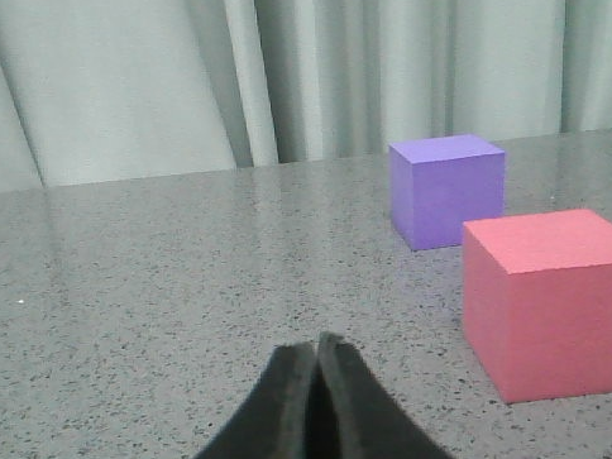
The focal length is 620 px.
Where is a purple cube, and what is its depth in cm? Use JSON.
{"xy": [448, 177], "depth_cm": 39.0}
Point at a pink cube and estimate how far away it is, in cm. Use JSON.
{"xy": [563, 287], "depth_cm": 23.5}
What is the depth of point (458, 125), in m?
0.69
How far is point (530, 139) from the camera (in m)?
0.65
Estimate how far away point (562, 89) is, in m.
0.69
